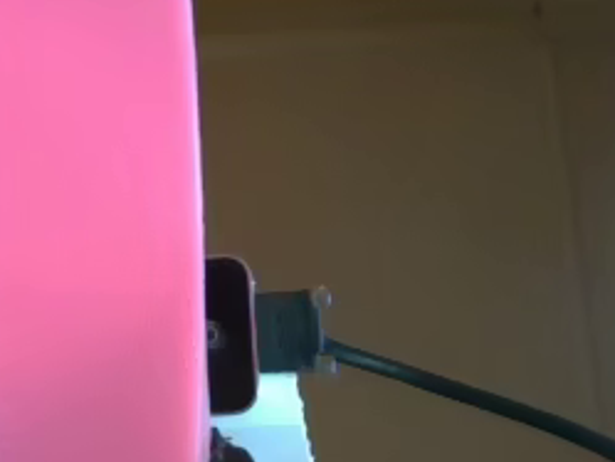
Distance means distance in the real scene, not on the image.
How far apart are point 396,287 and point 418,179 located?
0.371ft

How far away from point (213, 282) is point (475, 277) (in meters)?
0.635

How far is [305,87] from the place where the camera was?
0.856m

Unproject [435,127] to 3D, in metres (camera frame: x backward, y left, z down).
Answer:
(-0.842, -0.128, -0.107)

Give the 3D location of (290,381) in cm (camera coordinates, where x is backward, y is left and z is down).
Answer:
(-22.0, 0.5, 4.1)

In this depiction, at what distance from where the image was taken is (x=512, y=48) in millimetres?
851

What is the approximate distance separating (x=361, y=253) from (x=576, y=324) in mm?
214

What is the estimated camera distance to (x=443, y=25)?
857mm

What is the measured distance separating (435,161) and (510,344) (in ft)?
0.633

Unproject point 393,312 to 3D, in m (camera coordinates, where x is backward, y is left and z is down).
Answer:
(-0.815, -0.082, 0.080)

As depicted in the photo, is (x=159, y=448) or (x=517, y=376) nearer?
(x=159, y=448)

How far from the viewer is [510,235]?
823 millimetres

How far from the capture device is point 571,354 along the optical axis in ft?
2.641

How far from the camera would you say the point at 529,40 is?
851mm

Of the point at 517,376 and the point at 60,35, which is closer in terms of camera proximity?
the point at 60,35

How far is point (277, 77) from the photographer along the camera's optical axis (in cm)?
86.0

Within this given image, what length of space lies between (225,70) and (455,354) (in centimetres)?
37.9

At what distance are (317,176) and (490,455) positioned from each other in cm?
31.8

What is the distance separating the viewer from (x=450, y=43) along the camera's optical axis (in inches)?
33.62

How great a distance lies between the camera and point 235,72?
86.5 centimetres
